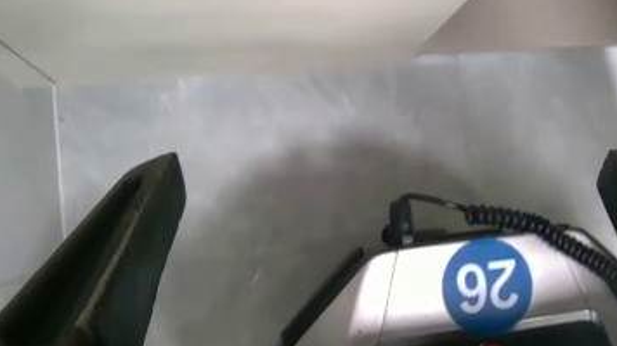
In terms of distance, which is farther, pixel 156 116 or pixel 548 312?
pixel 156 116

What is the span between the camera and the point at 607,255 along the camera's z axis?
1.832ft

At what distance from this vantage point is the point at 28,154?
0.66 meters

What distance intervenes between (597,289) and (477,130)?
0.997 ft

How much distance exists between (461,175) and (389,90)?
0.16 m

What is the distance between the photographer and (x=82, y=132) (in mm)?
731

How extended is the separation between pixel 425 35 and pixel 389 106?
24.5cm

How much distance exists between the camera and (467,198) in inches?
31.03

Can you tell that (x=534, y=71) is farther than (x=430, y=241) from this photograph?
Yes

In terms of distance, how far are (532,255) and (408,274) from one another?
0.13 m

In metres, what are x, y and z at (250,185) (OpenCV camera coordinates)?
(-0.076, 0.018, 0.752)

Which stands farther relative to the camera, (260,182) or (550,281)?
(260,182)

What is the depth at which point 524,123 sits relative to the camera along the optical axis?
2.644 feet

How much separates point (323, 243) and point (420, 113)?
0.743 ft

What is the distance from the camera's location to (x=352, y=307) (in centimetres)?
53.6

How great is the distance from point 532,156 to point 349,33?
1.405 ft

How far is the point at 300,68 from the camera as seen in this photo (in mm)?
604

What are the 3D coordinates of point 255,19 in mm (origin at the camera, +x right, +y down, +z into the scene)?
(-41, -119, 450)

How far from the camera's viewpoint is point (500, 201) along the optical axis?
2.604 ft

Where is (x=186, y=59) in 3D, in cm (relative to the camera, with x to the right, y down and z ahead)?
(-11.2, -10.4, 53.6)

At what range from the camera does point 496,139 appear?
2.621 feet
